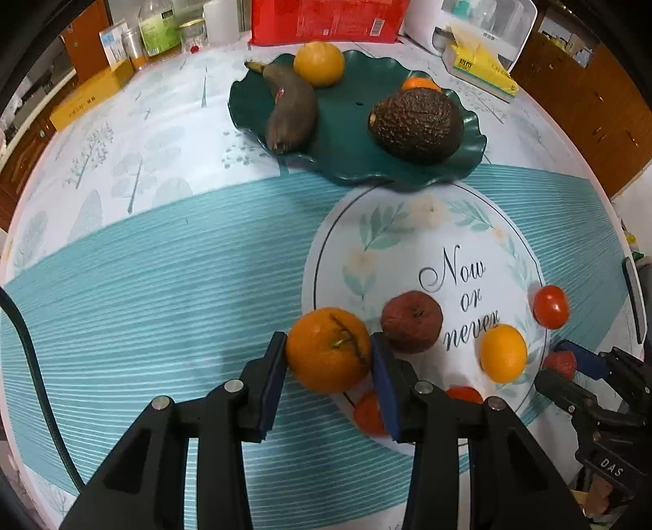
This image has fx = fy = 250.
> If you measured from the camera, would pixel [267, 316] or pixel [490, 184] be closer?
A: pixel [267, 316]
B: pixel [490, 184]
A: pixel [267, 316]
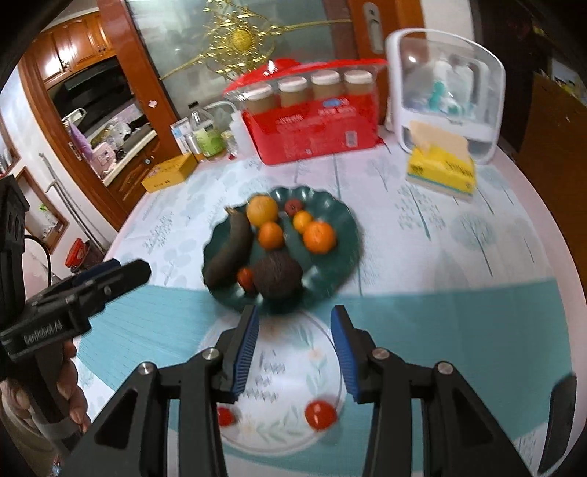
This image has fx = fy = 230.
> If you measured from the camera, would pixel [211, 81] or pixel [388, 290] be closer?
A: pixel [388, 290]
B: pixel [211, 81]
A: pixel [388, 290]
